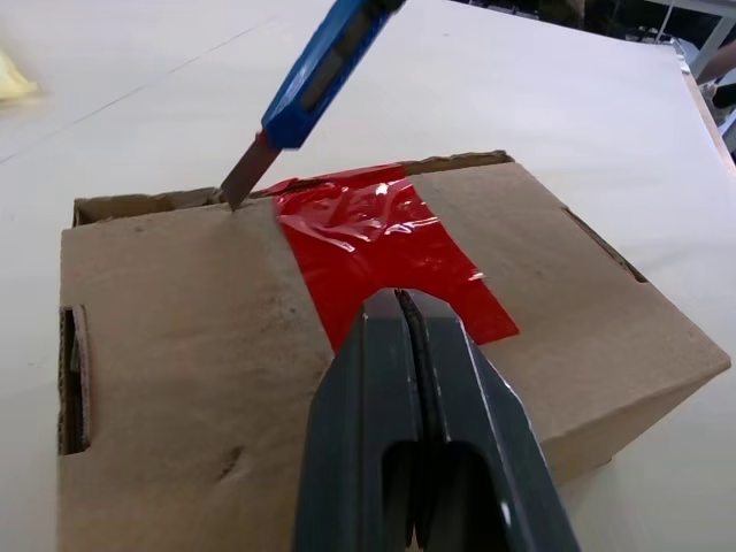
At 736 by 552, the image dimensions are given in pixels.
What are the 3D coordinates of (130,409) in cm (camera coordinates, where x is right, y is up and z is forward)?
(-4.8, -2.7, 9.2)

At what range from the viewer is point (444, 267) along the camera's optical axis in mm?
127

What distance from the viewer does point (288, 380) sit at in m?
0.10

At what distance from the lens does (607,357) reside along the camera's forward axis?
11.3cm

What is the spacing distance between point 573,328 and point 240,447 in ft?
0.28

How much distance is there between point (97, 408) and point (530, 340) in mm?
100

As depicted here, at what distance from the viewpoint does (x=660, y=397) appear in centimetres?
10.8

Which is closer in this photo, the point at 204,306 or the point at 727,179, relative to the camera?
the point at 204,306

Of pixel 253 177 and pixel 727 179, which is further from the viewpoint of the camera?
pixel 727 179

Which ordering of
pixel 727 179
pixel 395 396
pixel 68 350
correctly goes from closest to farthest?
pixel 395 396 < pixel 68 350 < pixel 727 179

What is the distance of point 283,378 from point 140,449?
3.0 centimetres

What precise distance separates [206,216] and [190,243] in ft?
0.04

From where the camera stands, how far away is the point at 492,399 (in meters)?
0.06

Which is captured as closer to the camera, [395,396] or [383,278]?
[395,396]

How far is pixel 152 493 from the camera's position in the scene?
8.1cm

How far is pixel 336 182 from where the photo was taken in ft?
0.48

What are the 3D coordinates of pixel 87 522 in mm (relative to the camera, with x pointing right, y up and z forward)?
(-47, -42, 76)

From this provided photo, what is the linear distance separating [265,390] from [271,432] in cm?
1.0

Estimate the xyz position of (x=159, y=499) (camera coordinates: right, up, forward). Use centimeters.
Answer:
(-3.7, -4.0, 8.0)

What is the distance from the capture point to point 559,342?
115 millimetres

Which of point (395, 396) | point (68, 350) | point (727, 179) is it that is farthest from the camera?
point (727, 179)

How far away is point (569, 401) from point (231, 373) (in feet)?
0.25

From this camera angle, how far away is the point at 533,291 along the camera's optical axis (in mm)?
127
